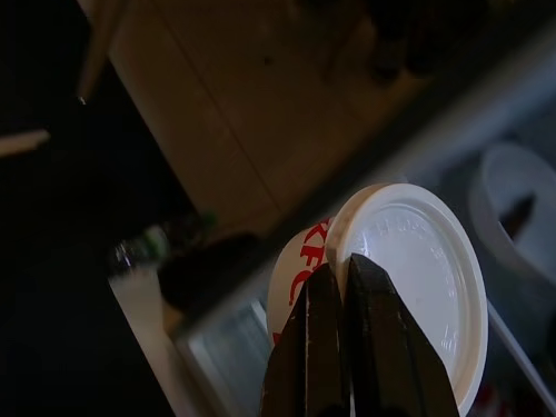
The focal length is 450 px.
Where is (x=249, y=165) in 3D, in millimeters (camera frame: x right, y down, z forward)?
(-63, -97, 1020)

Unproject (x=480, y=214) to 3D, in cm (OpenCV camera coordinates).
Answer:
(19.1, 0.5, 41.4)

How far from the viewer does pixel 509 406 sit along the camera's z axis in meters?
0.513

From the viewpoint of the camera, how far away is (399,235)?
0.451 feet

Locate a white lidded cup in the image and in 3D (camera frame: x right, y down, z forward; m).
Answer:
(417,271), at (0.044, 0.020, 0.141)

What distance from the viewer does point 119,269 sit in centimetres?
78.3

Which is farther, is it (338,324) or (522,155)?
(522,155)

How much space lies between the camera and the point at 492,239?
1.345 feet

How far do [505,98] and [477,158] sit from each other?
0.219 metres

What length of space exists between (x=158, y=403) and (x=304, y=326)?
742mm

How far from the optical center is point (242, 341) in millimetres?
724

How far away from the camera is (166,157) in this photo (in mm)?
938

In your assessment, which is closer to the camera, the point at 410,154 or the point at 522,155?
the point at 410,154

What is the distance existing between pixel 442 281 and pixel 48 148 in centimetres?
85.9

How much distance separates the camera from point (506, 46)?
0.209 meters

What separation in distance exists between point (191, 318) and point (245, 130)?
20.73 inches

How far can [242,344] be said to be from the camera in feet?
2.371

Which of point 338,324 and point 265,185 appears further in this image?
point 265,185
